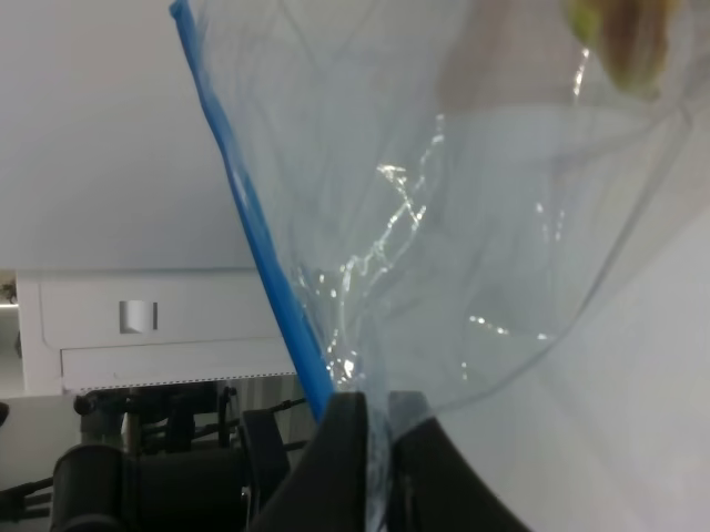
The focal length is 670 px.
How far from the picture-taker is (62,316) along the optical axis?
74.1 cm

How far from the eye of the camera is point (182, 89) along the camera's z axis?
581mm

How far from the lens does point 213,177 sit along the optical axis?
636mm

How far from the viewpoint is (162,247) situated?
0.674 meters

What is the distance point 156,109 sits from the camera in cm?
58.8

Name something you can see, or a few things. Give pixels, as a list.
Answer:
- strip (250, 222)

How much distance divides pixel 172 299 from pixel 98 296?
77mm

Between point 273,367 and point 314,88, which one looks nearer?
point 314,88

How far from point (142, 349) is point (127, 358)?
0.022m

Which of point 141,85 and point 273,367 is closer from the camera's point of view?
point 141,85

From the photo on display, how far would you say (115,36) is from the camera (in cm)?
54.6

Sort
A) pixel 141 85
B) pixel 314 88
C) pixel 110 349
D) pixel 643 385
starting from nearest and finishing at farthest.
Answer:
pixel 643 385 < pixel 314 88 < pixel 141 85 < pixel 110 349

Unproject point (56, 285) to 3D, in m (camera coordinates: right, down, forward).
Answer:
(-0.314, 0.016, 0.714)

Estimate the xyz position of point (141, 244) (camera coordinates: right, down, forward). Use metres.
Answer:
(-0.210, -0.026, 0.668)

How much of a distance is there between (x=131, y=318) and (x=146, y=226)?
144 millimetres

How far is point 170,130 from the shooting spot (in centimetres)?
60.2

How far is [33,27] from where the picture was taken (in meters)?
0.533

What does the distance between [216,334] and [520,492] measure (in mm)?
562
